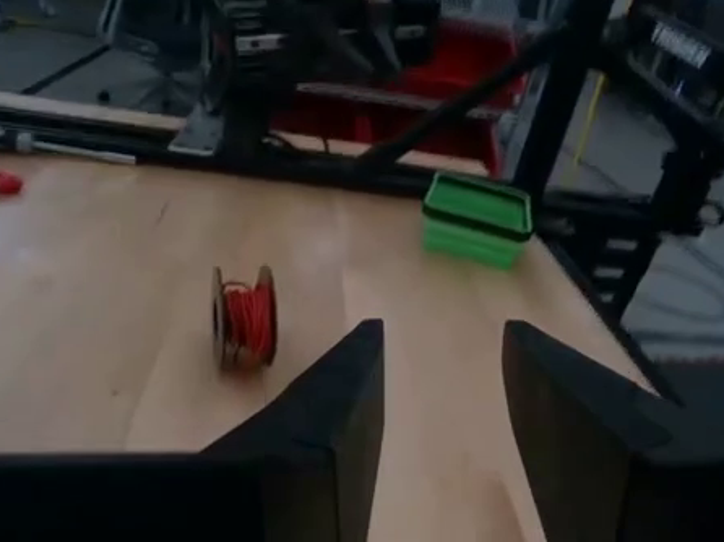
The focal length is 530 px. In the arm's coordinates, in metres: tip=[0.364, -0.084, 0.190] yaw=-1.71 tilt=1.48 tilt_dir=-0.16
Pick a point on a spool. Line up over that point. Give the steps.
Spool: at (247, 318)
Going straight down, the gripper lands: below the image
Gap right in the image ≈ -0.079 m
Gap up in the image ≈ 0.187 m
Image right, in the arm's axes = (cos(yaw), sin(yaw)) = (cos(-1.71), sin(-1.71)) = (-0.139, -0.990)
Image up, in the arm's axes = (-sin(yaw), cos(yaw)) = (0.990, -0.139)
Move = gap right · image right + gap up · image up = -0.079 · (-0.139, -0.990) + 0.187 · (0.990, -0.139) = (0.196, 0.052) m
New position = tip + move = (0.364, -0.084) + (0.196, 0.052) = (0.560, -0.032) m
Length of the move = √(0.196² + 0.052²) = 0.203 m
Already lined up (within 0.02 m)? 0.203 ≥ 0.02, so no
